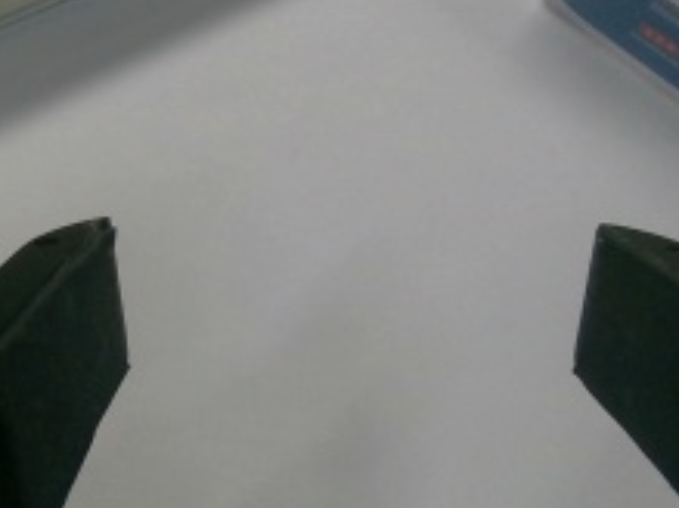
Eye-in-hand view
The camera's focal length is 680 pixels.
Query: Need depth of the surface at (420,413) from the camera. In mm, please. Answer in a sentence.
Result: Relative to the camera, the surface at (420,413) sits at a depth of 185mm.
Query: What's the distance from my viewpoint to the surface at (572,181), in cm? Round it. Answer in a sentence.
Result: From where the picture was taken, the surface at (572,181) is about 24cm away.
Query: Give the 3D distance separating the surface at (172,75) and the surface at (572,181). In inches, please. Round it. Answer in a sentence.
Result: Measured point to point, the surface at (172,75) and the surface at (572,181) are 6in apart.
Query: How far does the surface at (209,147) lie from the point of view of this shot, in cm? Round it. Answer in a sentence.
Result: The surface at (209,147) is at a depth of 23cm.
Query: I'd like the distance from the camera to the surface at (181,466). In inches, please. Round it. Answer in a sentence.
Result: The distance between the lens and the surface at (181,466) is 7in.
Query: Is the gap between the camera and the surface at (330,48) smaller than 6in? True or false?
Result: false
